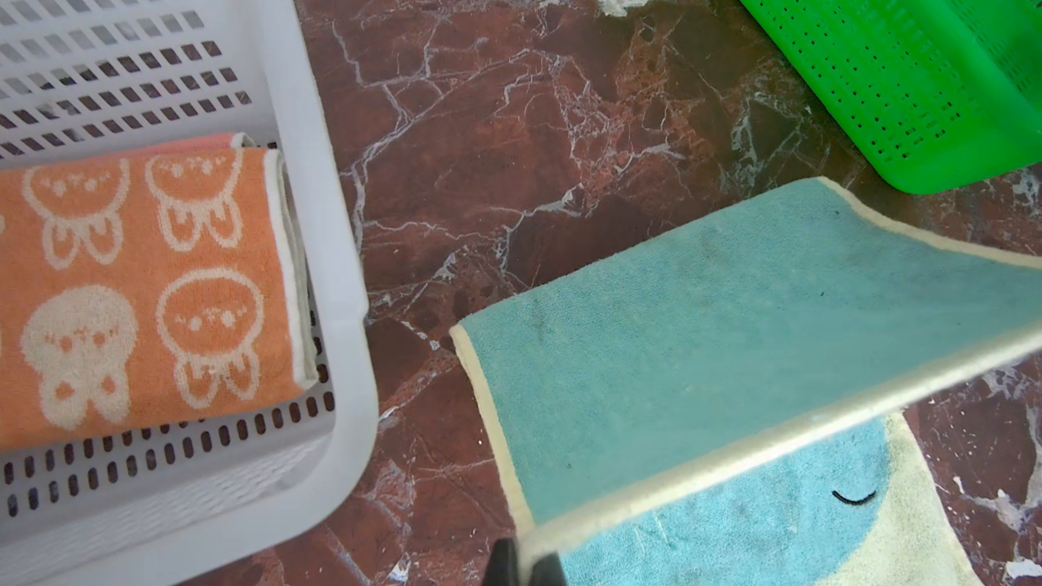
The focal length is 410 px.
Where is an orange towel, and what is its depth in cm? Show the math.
Pixel: (130, 315)
Edges: (102, 158), (136, 427)
Size in pixels = √((136 − 102)² + (427 − 158)²) = 271 px
Physical size ≈ 13.3 cm
Depth = focal length × physical size / size in pixels = 410 × 13.3 / 271 = 20.1 cm
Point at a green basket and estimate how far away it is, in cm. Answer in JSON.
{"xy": [957, 68], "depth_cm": 21.0}
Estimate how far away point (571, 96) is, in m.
0.294
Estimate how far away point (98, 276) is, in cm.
20.8
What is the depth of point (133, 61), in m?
0.218
